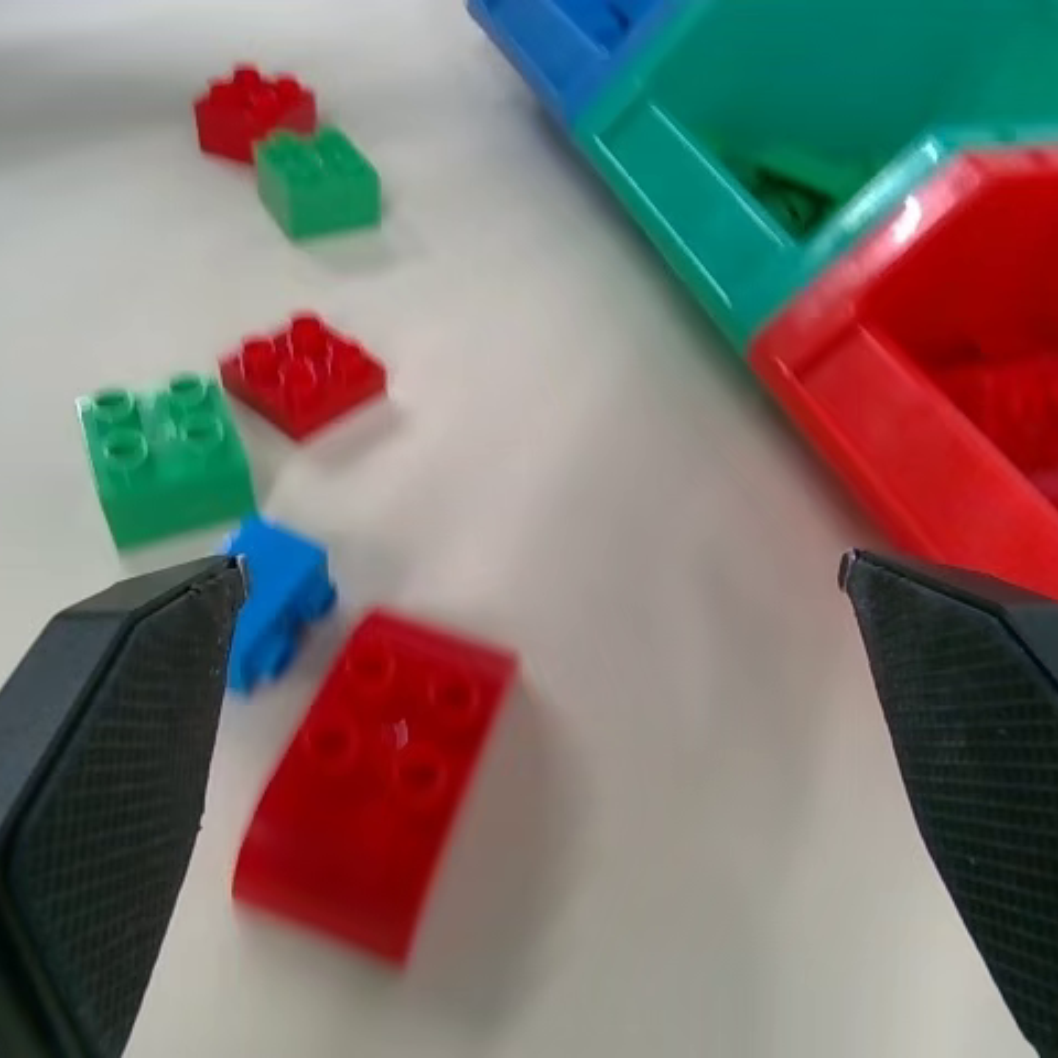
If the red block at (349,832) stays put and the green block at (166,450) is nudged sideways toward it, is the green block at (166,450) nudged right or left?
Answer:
right
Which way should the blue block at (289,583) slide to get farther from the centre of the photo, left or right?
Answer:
left
